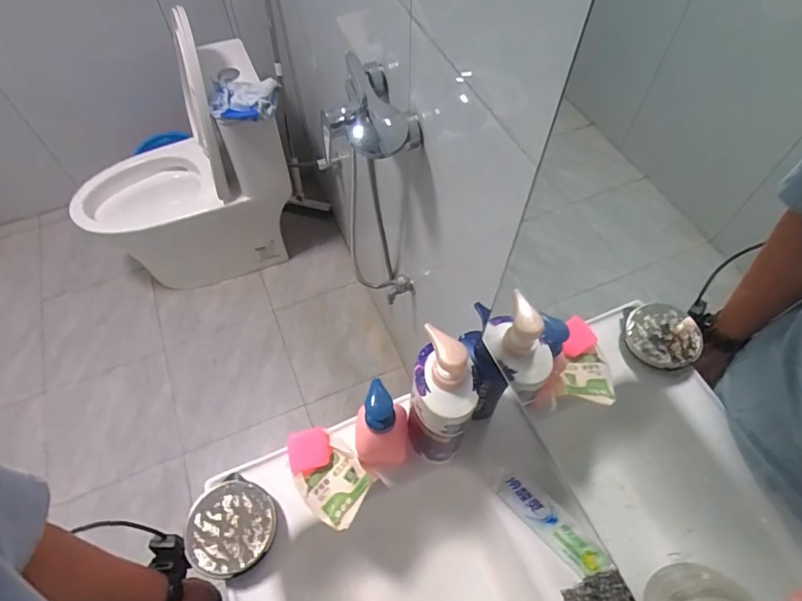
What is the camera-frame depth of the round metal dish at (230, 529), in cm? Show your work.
Edges: (229, 480), (229, 579)
Physical size parallel to the image plane ≈ 12.6 cm
Apparent size = 579 - 480 = 99 px
Focal length ≈ 470 px
Distance from the camera = focal length * physical size / apparent size = 470 * 12.6 / 99 = 59.8 cm
